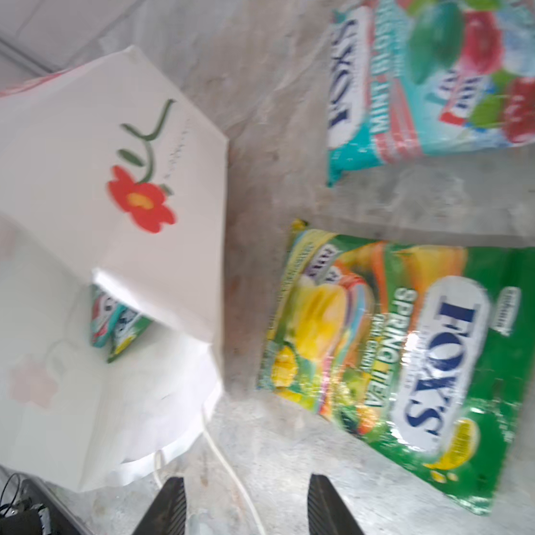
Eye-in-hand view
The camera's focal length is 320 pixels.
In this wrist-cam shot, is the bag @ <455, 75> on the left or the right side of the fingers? right
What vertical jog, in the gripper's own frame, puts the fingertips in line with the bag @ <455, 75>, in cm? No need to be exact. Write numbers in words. up by twelve centimetres
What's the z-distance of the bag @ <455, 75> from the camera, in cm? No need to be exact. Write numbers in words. nineteen centimetres
